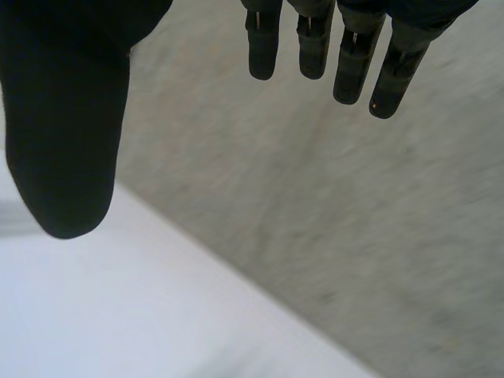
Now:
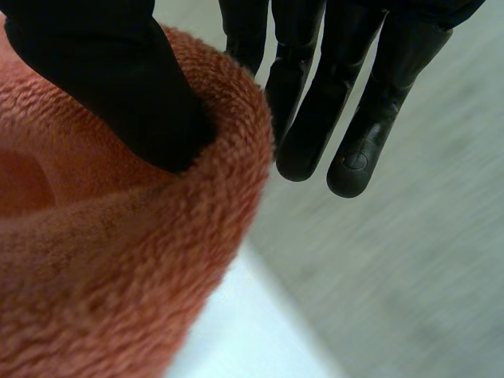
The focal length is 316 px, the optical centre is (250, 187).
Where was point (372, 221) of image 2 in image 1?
[362, 239]
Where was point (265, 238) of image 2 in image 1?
[278, 282]
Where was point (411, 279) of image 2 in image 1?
[410, 277]
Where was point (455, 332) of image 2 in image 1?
[462, 311]
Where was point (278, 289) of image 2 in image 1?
[305, 324]
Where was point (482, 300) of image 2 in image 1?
[471, 276]
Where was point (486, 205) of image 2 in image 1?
[443, 198]
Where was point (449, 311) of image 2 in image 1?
[450, 294]
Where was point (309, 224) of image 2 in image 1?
[311, 258]
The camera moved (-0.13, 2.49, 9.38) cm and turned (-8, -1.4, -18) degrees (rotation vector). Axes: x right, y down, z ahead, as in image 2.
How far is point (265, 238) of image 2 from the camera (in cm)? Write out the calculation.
In image 1: (278, 282)
Lens distortion: small
With the camera's turn undone = (278, 282) rotated by (8, 1.4, 18) degrees = (262, 241)
Parallax in x = 262 - 265 = -3 px, too small to triangulate
Depth ~ 60.9 cm
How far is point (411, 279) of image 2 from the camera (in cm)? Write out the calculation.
In image 1: (410, 277)
Lens distortion: small
With the camera's turn undone = (410, 277) rotated by (8, 1.4, 18) degrees = (385, 277)
Parallax in x = 385 - 411 = -26 px
Pixels from centre = 385 - 250 = 135 px
Depth = (focal length * move right - pixels from centre * move ahead) / parallax = (316 * (-0.13) - 135 * 9.38) / (-26) = (-41.08 - 1266.3) / (-26) = -1307.38 / (-26) = 50.3 cm
